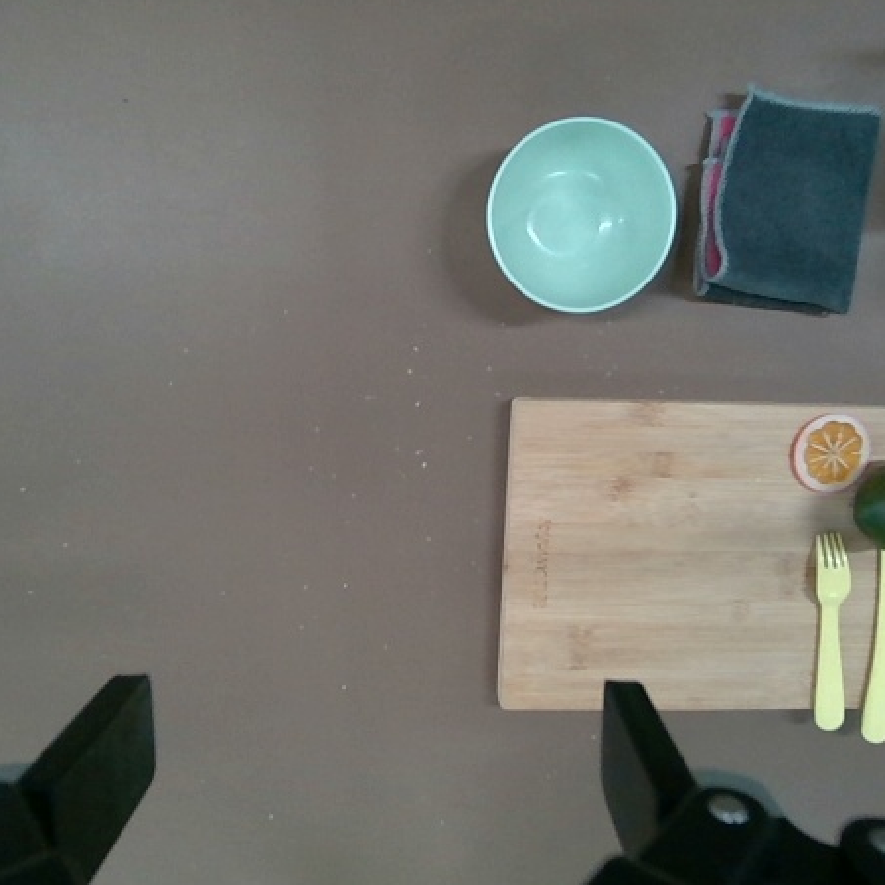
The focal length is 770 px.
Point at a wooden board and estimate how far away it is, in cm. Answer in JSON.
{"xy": [708, 546], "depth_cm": 56.4}
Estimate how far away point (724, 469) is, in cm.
55.4
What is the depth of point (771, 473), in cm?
55.6
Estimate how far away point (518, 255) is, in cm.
51.5
